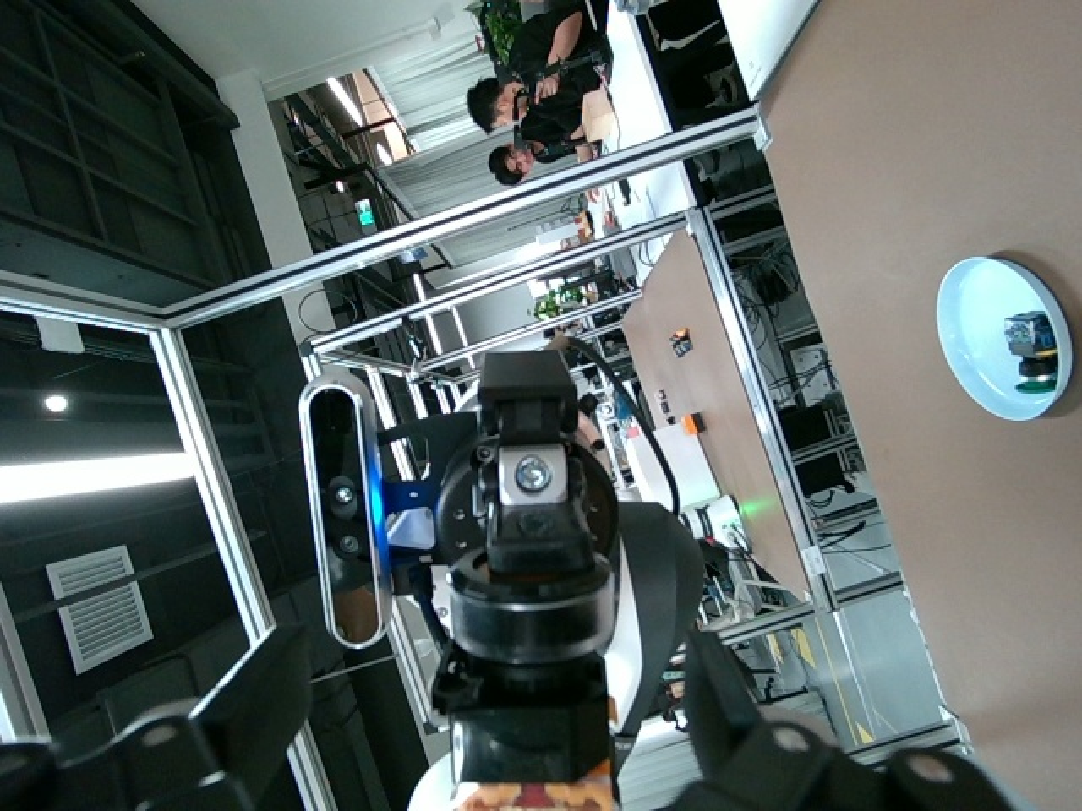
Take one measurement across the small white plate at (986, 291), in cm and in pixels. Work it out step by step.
True span ~ 18.0 cm
Opposite edges: (966, 259), (1042, 411)
Span in pixels = sqrt((1042 - 966)**2 + (411 - 259)**2) = 170 px
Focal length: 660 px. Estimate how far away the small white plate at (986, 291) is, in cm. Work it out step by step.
Distance from the camera = focal length * true span / span in pixels = 660 * 18.0 / 170 = 69.9 cm
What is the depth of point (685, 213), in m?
1.868
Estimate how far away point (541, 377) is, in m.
0.249
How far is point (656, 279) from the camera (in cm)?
263.3
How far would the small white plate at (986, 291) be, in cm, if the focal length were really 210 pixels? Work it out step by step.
Distance from the camera = focal length * true span / span in pixels = 210 * 18.0 / 170 = 22.2 cm
